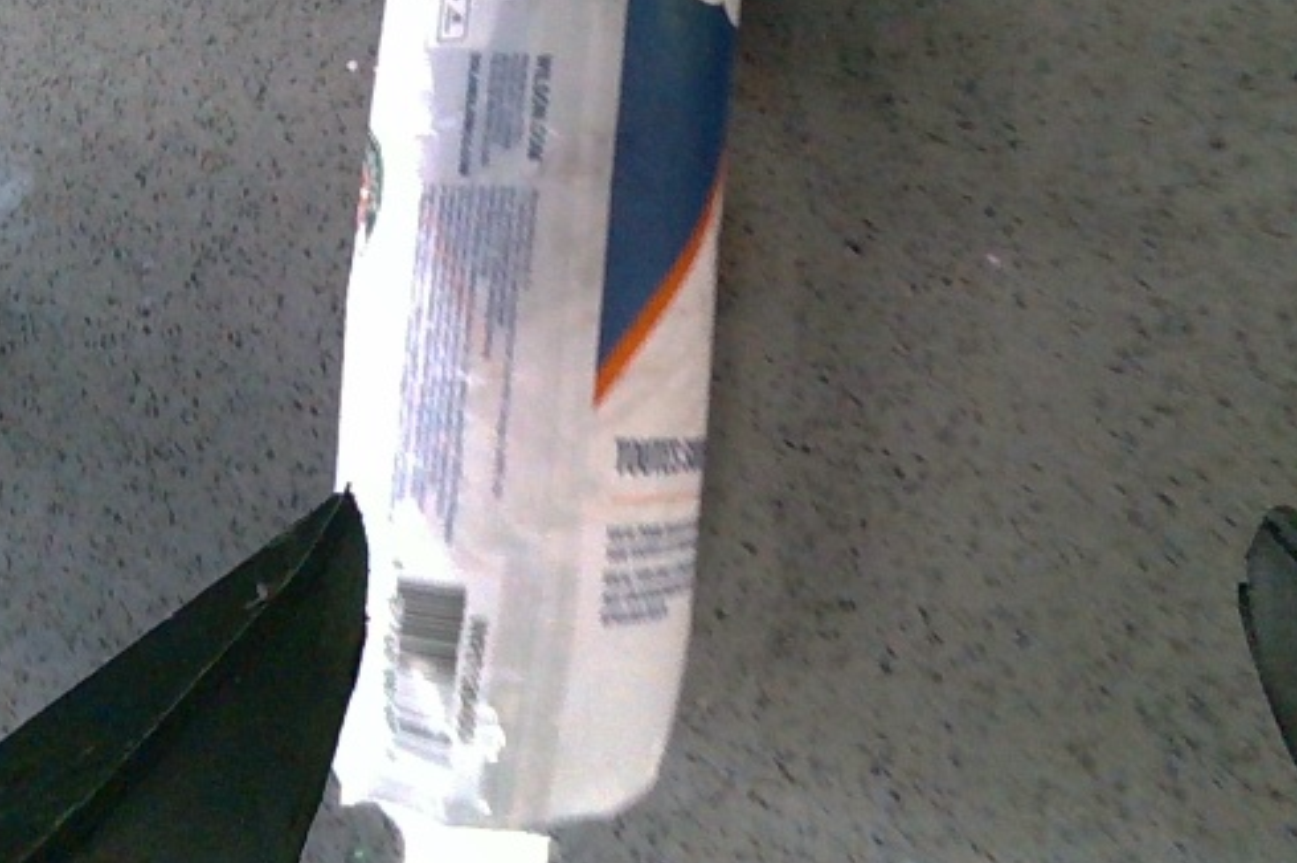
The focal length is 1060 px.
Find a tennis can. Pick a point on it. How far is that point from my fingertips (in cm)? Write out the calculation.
Where the fingertips would meet: at (782, 529), depth ≈ 10.0 cm
Tennis can: at (546, 308), depth ≈ 18.8 cm
Forward = object depth - fingertip depth = 18.8 - 10.0 = 8.8 cm
Right of the fingertips ≈ -3.5 cm
Down from the fingertips ≈ -2.0 cm
Total distance = √(forward² + right² + down²) = √(8.8² + (-3.5)² + (-2.0)²) = 9.7 cm
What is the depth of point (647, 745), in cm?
19.8
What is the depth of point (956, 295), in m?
0.233
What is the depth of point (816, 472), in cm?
23.7
